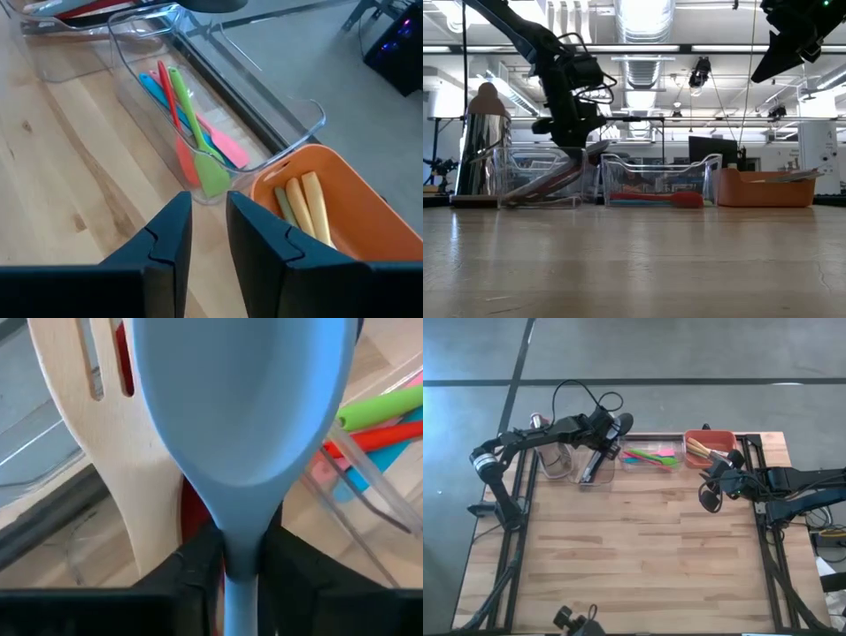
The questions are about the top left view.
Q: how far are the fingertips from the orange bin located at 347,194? 11.9 in
